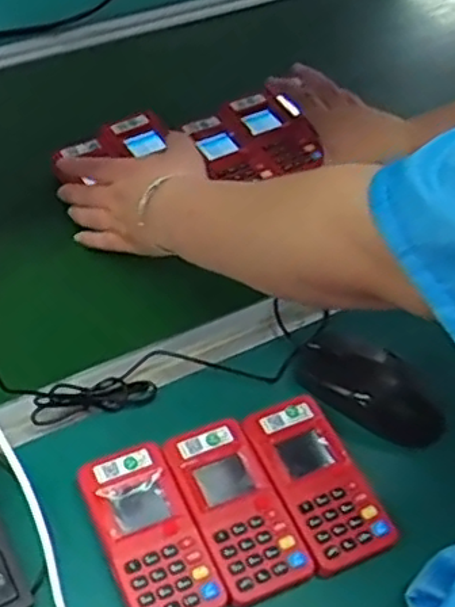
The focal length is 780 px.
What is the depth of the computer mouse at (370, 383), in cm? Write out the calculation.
Edge pixels: (302, 346), (443, 433)
Real size: about 12.6 cm
Apparent size = sqrt((443 - 302)^2 + (433 - 346)^2) = 166 px
Depth = focal length * real size / apparent size = 780 * 12.6 / 166 = 59.2 cm
